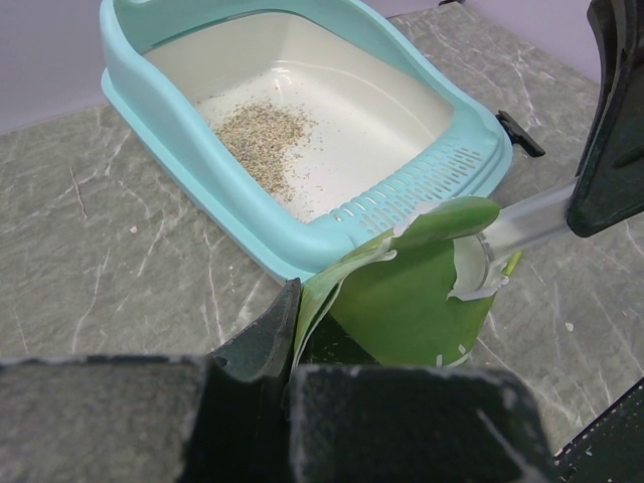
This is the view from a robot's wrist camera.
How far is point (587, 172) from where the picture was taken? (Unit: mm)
186 mm
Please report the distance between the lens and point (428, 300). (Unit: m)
0.178 m
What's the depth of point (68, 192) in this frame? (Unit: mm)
507 mm
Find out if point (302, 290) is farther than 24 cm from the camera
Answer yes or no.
no
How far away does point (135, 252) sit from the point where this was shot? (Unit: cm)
45.6 cm
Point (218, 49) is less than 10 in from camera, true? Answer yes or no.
no
